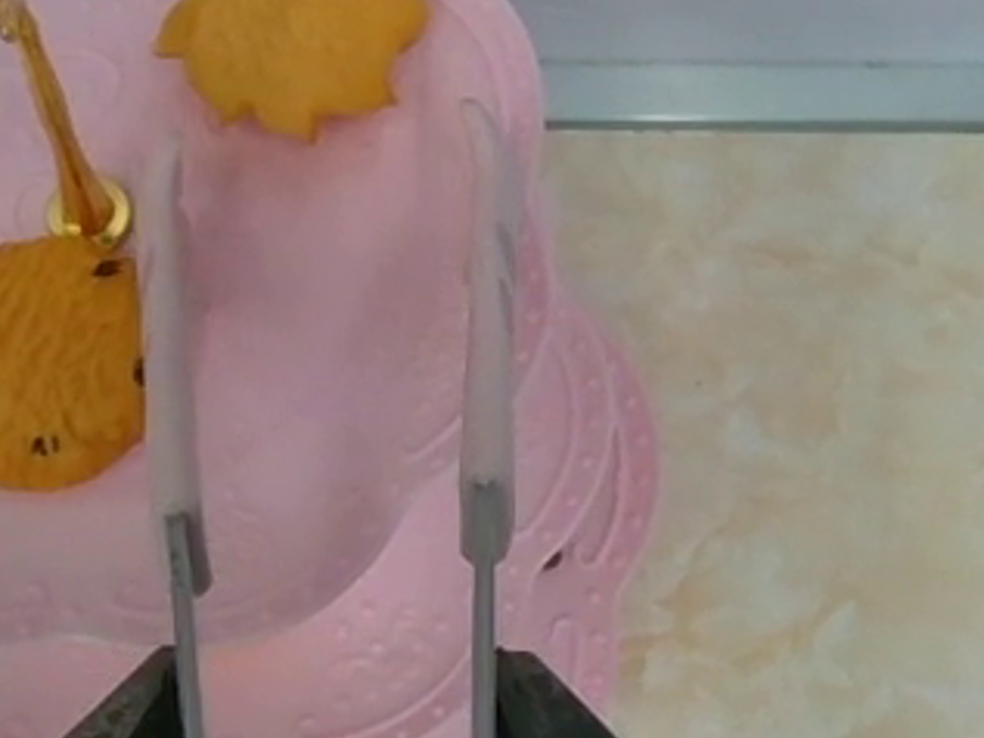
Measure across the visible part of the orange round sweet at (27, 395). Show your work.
Actual span ≈ 4.1 cm
Endpoints: (20, 244), (32, 492)
Span in the image = √((32 − 20)² + (492 − 244)²) = 248 px
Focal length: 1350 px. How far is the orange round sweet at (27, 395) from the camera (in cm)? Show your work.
Depth = focal length × actual span ÷ span in the image = 1350 × 4.1 ÷ 248 = 22.3 cm
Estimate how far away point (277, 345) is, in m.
0.217
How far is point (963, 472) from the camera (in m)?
0.424
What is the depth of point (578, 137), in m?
0.450
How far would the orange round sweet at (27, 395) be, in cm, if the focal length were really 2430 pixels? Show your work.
Depth = focal length × actual span ÷ span in the image = 2430 × 4.1 ÷ 248 = 40.2 cm
